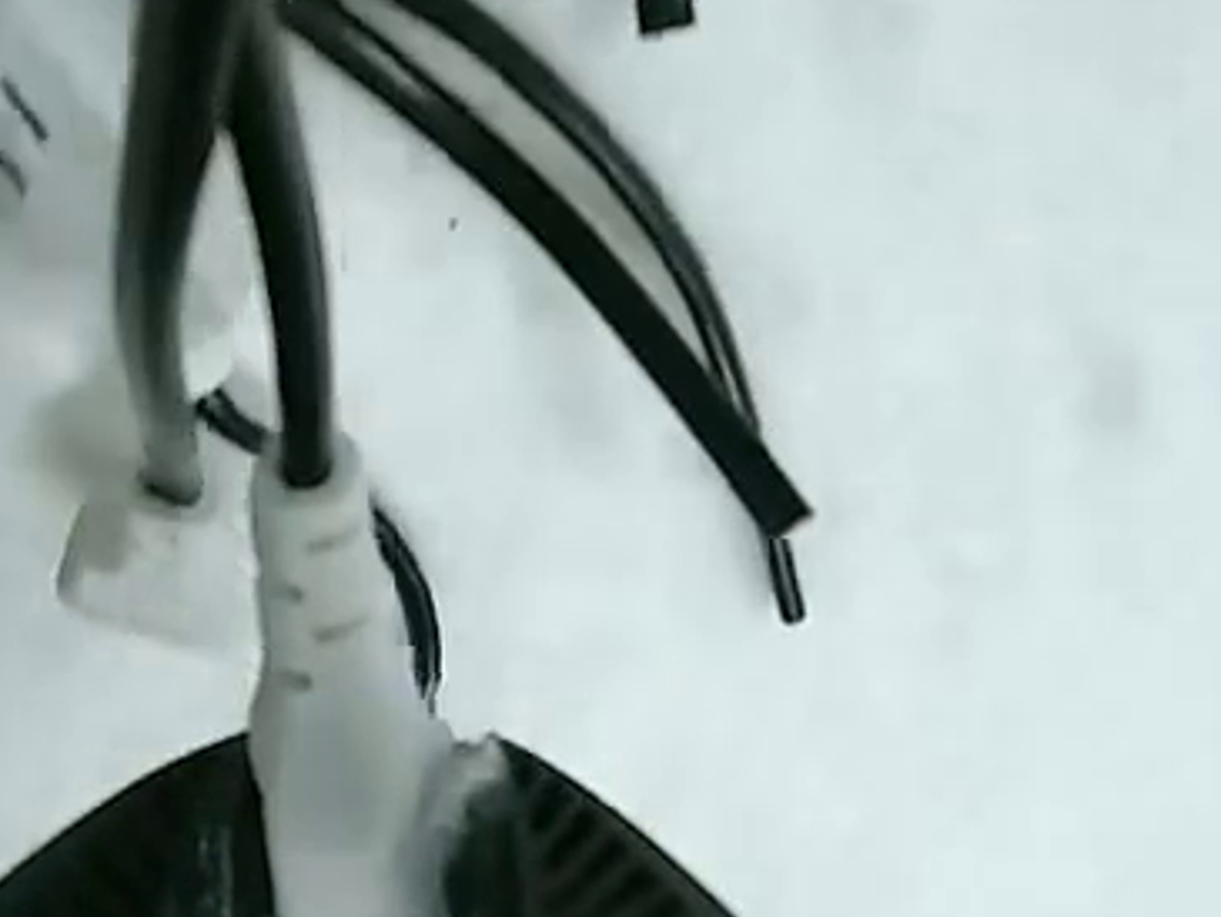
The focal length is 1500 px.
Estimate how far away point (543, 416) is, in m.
0.169
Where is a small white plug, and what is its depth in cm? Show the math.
Location: (362, 774)
Endpoints: (249, 741), (453, 741)
Apparent span = 453 - 249 = 204 px
True span ≈ 1.7 cm
Distance = focal length · true span / apparent span = 1500 · 1.7 / 204 = 12.5 cm
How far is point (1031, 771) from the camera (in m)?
0.194
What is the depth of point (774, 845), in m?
0.204
